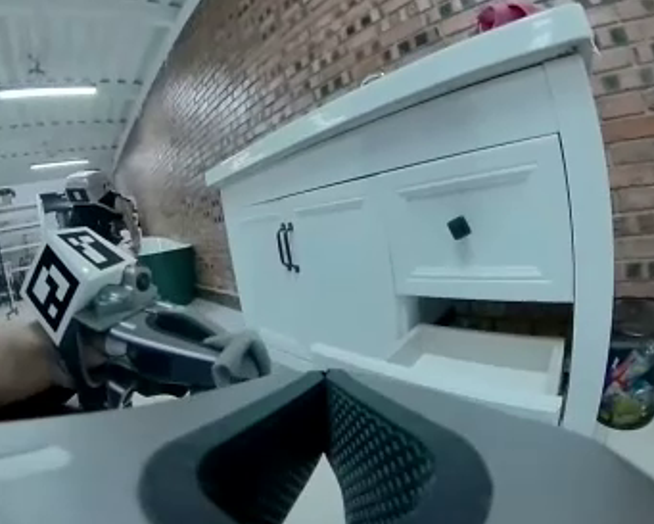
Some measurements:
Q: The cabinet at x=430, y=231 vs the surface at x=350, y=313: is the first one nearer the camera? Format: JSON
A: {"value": true}
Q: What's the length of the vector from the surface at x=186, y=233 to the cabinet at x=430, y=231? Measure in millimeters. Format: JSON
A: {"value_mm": 2751}
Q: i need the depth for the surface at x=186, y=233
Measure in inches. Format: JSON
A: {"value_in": 106.5}
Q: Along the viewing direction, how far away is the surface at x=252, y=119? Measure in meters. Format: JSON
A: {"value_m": 1.526}
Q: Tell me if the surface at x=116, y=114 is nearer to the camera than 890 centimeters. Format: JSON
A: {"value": true}
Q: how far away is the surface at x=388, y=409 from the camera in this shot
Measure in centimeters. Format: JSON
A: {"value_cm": 8.0}
